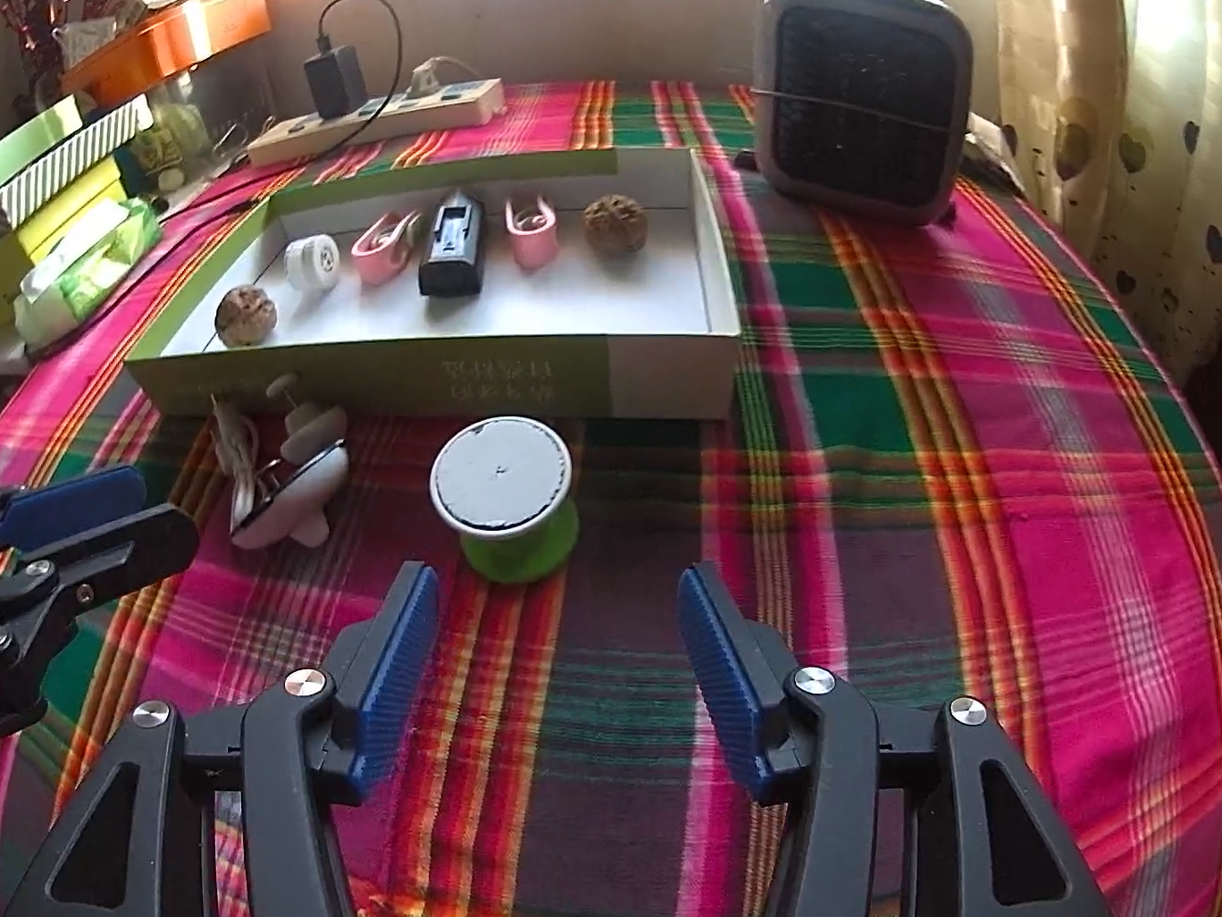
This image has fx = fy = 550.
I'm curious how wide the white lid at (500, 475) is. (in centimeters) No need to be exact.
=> About 3 centimeters.
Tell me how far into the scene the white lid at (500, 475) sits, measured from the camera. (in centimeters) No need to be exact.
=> About 13 centimeters.
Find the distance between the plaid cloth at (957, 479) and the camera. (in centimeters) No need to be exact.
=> Roughly 14 centimeters.
